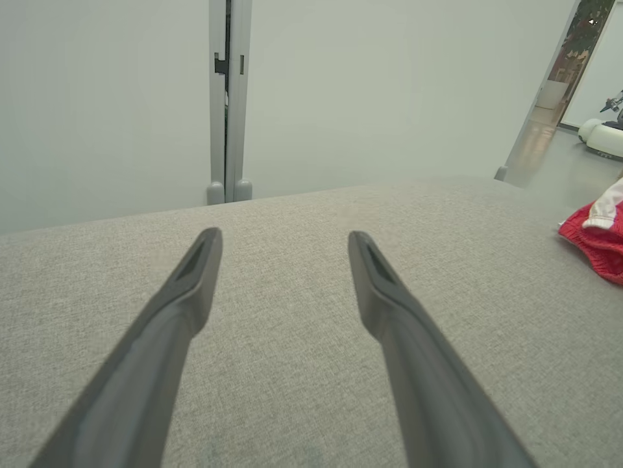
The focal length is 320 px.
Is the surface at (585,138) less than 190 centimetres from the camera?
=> nope
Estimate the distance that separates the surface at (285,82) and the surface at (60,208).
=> about 51.7 centimetres
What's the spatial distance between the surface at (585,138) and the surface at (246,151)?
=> about 366.6 centimetres
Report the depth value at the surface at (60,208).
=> about 55.0 centimetres
